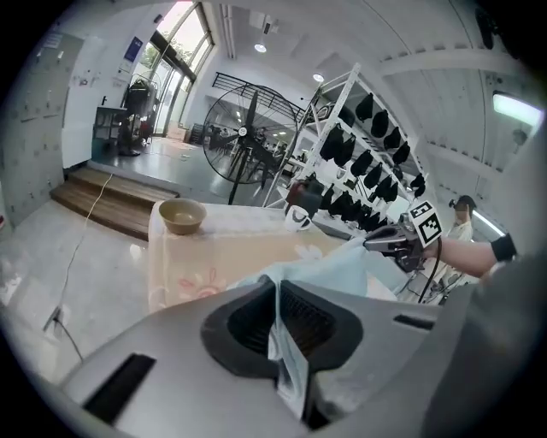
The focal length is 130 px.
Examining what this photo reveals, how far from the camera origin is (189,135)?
3.995 meters

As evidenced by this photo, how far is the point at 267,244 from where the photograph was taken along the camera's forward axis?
1.294 ft

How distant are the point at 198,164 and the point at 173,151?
983mm

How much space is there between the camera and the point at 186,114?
3.830 meters

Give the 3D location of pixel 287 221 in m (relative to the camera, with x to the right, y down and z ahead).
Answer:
(0.051, 0.016, 0.518)

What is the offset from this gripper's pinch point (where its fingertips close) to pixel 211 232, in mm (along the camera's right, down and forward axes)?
(-181, -12, 222)

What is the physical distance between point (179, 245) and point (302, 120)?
1.589m

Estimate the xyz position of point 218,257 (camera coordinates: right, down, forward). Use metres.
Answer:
(-0.129, 0.091, 0.274)

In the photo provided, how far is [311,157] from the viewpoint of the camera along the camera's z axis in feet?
2.974

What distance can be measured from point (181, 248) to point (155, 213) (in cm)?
15.3

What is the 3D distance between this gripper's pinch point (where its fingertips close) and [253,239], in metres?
0.283

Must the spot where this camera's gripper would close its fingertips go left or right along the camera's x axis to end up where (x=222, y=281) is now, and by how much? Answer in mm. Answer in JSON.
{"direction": "left", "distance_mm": 110}

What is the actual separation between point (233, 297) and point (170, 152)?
353.1 centimetres

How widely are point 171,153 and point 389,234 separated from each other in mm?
3546

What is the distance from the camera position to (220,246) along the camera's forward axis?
30.4cm

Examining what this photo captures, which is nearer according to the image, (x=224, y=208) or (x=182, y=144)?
(x=224, y=208)

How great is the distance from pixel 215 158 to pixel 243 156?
0.234 metres

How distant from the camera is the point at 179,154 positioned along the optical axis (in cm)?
240.2

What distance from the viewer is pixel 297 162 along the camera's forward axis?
3.743 ft

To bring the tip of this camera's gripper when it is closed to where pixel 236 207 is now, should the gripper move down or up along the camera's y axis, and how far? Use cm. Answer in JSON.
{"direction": "up", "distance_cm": 9.2}

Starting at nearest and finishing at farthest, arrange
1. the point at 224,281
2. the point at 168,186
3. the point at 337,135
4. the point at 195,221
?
the point at 224,281
the point at 195,221
the point at 337,135
the point at 168,186

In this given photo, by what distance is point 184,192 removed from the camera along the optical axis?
140.3 cm

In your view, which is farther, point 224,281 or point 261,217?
point 261,217

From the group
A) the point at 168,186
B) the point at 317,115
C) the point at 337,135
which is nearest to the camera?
the point at 337,135

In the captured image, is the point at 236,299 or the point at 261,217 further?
the point at 261,217

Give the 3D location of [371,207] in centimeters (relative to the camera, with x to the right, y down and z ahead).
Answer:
(111.3, -11.1, 129.3)

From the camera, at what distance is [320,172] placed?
971mm
